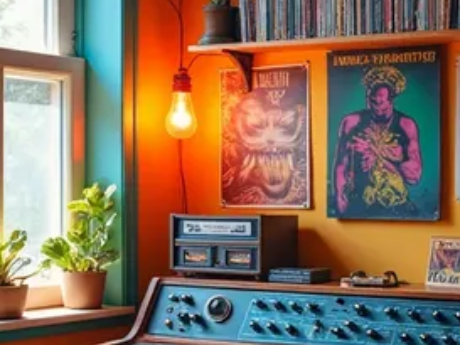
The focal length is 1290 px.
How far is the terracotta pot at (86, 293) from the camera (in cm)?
428.9
